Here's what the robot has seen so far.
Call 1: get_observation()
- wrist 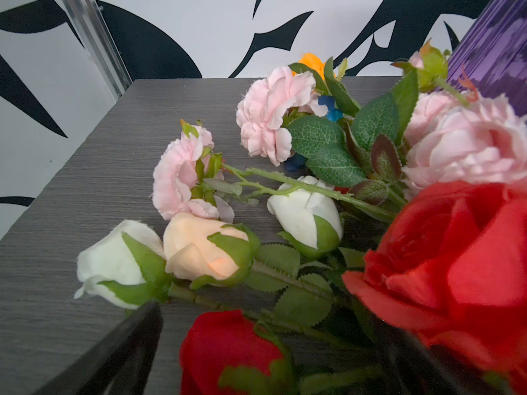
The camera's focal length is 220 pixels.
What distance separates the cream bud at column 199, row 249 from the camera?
About 11.7 cm.
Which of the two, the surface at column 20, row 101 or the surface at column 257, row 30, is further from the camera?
The surface at column 257, row 30.
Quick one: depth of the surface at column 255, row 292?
About 16.5 cm.
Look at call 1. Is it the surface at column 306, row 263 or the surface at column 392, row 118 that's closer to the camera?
The surface at column 392, row 118.
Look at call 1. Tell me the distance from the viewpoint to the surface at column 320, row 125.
About 14.8 cm.
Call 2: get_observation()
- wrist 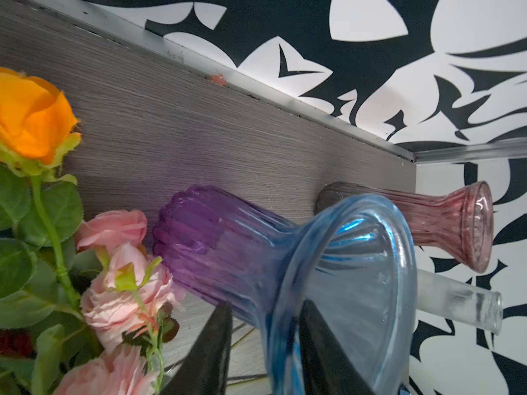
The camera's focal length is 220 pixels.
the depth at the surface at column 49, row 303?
About 14.8 cm.
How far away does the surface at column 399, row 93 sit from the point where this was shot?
About 36.4 cm.
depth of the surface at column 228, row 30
About 25.7 cm.
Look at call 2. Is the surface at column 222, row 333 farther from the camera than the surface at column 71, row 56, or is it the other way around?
The surface at column 71, row 56.
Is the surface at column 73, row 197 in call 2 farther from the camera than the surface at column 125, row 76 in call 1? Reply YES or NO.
NO.
